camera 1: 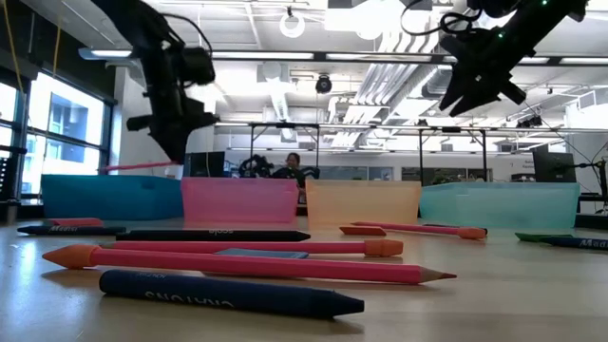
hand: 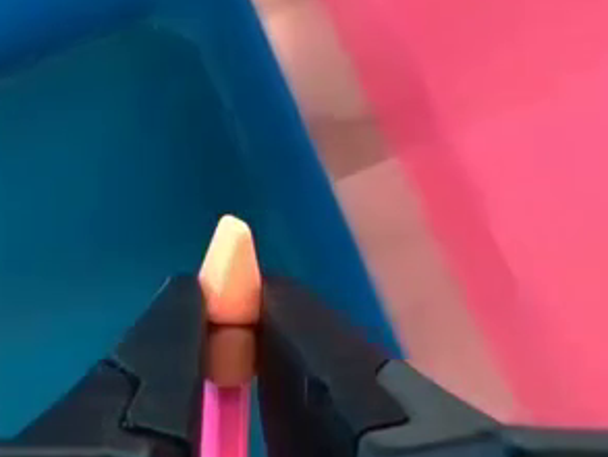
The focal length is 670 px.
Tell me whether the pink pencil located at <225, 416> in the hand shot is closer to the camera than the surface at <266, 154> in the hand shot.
Yes
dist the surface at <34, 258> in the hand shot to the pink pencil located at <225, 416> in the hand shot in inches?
About 4.9 inches
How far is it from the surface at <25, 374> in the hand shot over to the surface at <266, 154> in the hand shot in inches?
About 4.1 inches
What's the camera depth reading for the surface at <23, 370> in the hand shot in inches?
About 8.1 inches
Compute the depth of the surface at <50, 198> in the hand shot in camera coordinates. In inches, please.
About 8.0 inches
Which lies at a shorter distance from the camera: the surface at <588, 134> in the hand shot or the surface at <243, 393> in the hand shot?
The surface at <243, 393> in the hand shot
